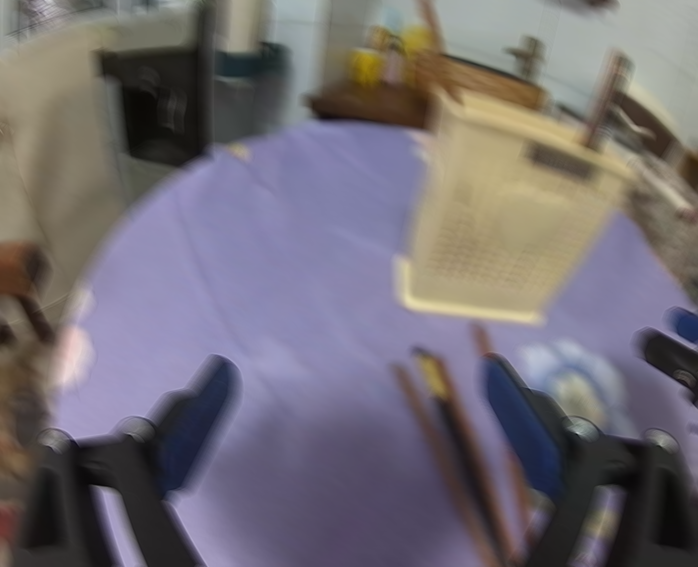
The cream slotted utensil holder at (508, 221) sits 19 cm from the camera.
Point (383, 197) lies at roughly 37 cm from the camera.
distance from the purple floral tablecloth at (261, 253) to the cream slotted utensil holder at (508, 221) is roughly 20 cm
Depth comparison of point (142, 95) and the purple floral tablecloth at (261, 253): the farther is point (142, 95).
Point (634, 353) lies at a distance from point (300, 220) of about 37 cm.
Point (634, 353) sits 23 cm from the camera.
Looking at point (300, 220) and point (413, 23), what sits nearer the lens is point (300, 220).
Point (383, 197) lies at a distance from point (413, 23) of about 92 cm.
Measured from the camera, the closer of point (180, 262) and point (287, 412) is point (287, 412).
